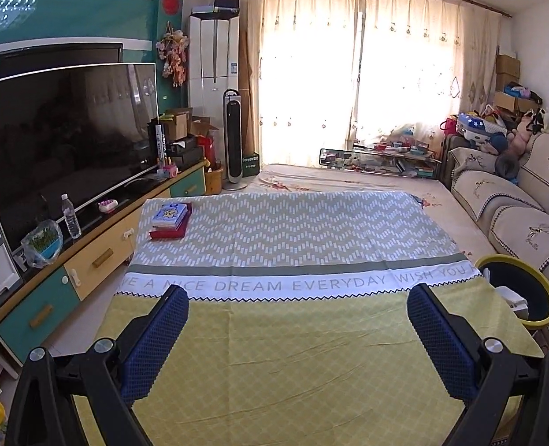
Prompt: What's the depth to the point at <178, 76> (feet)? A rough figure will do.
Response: 7 feet

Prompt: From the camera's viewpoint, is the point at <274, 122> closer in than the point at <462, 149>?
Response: No

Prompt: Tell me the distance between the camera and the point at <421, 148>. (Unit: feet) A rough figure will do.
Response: 8 feet

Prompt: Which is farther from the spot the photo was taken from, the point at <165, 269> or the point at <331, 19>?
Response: The point at <331, 19>

